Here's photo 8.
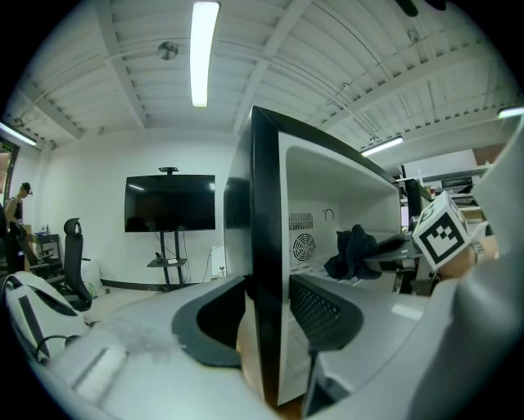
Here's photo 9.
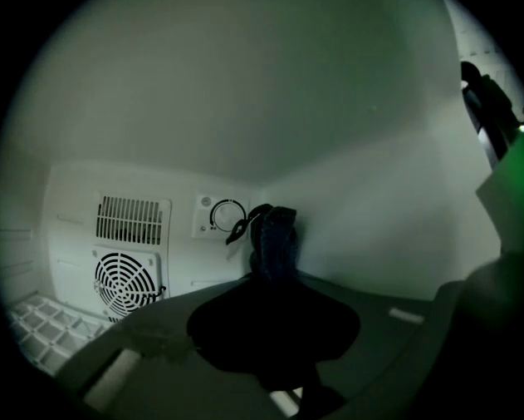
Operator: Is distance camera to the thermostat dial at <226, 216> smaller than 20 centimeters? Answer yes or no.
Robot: yes
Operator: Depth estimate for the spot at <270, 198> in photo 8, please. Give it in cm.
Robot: 8.7 centimeters
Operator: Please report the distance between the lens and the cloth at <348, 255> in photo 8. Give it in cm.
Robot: 22.3 centimeters
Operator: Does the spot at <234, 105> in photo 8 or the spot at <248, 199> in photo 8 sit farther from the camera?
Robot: the spot at <234, 105> in photo 8
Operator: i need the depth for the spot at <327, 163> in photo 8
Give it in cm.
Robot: 11.9 centimeters
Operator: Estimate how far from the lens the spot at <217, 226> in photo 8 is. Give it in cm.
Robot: 185.6 centimeters
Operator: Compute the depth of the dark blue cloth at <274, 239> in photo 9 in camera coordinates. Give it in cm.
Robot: 9.3 centimeters
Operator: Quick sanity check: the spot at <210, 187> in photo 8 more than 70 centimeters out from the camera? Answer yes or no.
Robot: yes
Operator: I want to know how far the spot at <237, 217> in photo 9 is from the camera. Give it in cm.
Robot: 15.5 centimeters
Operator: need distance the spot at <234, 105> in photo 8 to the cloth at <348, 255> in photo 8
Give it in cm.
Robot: 232.3 centimeters
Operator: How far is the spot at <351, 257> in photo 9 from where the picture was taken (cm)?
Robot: 6.6 centimeters
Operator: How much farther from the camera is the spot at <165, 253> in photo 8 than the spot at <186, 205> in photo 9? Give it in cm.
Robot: 135.0 centimeters
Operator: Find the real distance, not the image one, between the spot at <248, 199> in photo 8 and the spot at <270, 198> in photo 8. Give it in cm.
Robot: 1.6 centimeters
